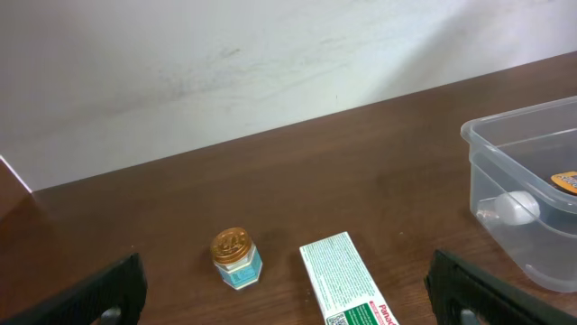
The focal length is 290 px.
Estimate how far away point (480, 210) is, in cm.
29.3
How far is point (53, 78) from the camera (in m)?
0.532
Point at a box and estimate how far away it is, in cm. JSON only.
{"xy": [353, 305], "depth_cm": 22.1}
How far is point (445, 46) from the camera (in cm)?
57.3
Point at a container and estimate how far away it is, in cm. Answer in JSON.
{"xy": [521, 140], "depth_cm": 27.9}
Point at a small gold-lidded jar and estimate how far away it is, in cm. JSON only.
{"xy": [233, 248], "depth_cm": 27.9}
